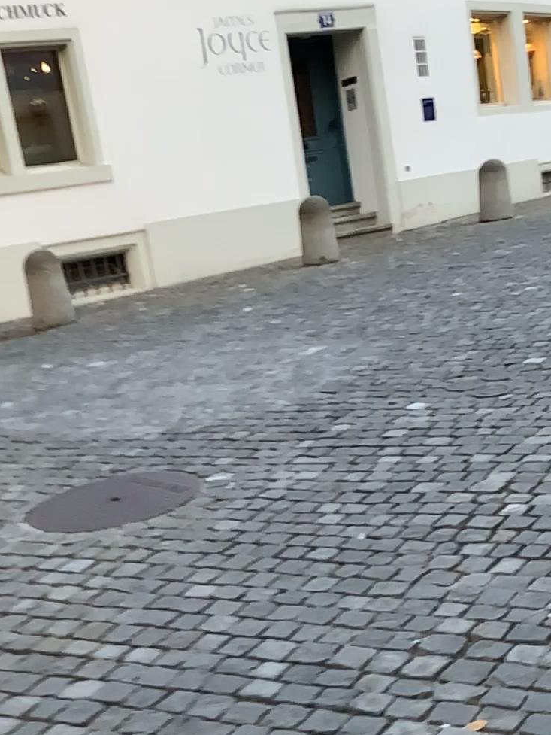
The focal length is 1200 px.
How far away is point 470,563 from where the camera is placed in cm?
355

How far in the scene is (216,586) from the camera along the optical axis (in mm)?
3763

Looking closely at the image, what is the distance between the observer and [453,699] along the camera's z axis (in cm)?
277

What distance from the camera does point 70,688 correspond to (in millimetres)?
3232

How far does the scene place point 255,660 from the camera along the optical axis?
3.19 meters

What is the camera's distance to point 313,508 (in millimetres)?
4347

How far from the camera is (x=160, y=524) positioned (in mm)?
4478
